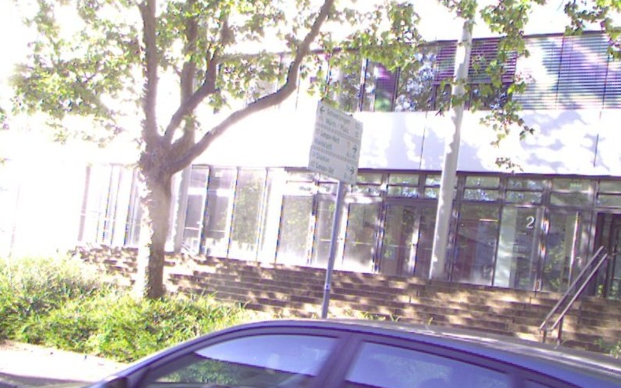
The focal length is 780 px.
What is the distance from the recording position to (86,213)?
31.1 meters

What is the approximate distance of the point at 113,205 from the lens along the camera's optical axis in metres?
32.3

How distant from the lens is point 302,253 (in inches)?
1051

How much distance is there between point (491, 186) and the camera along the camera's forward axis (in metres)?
27.2

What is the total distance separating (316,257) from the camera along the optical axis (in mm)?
27251

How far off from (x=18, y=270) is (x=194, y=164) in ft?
10.8

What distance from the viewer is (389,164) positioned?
2385cm

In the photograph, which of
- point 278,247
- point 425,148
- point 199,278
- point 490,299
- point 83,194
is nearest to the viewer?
point 490,299

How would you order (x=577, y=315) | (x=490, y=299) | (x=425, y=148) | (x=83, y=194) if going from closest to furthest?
(x=577, y=315) → (x=490, y=299) → (x=425, y=148) → (x=83, y=194)

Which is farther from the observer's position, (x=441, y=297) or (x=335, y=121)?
(x=441, y=297)

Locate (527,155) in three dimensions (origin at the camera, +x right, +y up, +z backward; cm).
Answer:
(600, 99, -2162)

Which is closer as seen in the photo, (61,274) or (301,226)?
(61,274)

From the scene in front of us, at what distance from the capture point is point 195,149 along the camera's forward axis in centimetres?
1217

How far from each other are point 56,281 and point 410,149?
42.0 feet

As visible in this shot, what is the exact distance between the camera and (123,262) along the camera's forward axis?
73.7ft

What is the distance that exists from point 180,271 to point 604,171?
37.7ft

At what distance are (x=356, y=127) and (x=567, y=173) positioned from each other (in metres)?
13.2

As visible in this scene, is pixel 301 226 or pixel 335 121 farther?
pixel 301 226

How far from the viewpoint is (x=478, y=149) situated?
882 inches

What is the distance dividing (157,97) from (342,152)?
4.02 m

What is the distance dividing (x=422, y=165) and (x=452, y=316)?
776cm

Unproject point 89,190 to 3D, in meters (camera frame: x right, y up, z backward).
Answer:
(-8.81, 0.09, -31.33)

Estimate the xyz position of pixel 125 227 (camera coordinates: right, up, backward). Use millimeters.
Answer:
(-7327, -1296, -31012)
